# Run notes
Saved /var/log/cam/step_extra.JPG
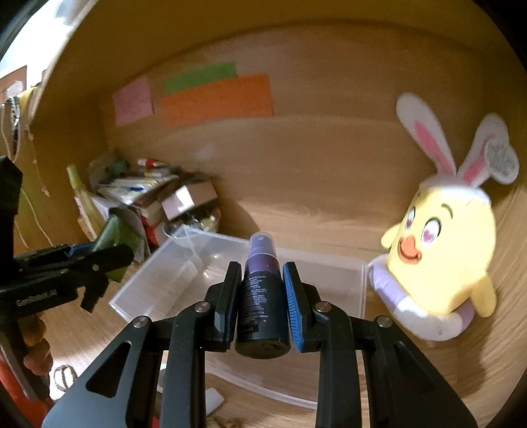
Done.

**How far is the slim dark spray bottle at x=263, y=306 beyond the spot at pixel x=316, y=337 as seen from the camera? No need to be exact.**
23 mm

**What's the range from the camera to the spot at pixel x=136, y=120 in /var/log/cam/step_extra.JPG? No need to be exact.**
341 mm

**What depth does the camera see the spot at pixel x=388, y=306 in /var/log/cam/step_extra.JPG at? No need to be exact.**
163 mm

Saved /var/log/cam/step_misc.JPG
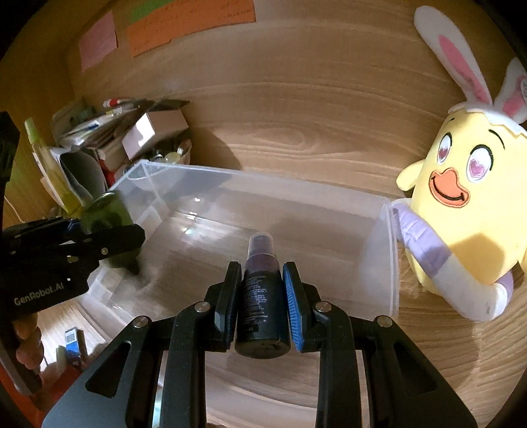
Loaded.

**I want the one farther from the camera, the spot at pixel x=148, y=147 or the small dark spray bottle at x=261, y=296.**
The spot at pixel x=148, y=147

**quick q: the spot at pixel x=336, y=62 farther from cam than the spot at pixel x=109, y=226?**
Yes

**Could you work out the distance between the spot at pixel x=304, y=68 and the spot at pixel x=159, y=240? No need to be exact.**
254 mm

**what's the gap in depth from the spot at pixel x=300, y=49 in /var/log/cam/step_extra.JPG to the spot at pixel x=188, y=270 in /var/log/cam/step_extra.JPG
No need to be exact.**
112 mm

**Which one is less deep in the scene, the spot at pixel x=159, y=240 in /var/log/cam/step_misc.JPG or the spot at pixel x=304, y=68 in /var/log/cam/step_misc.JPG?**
The spot at pixel x=304, y=68 in /var/log/cam/step_misc.JPG

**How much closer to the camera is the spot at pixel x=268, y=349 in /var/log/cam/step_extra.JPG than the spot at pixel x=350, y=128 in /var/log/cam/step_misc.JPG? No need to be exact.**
123 mm

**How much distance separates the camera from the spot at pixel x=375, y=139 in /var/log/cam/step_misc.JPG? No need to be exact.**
196 mm

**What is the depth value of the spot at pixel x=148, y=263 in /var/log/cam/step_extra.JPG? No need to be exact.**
231 mm

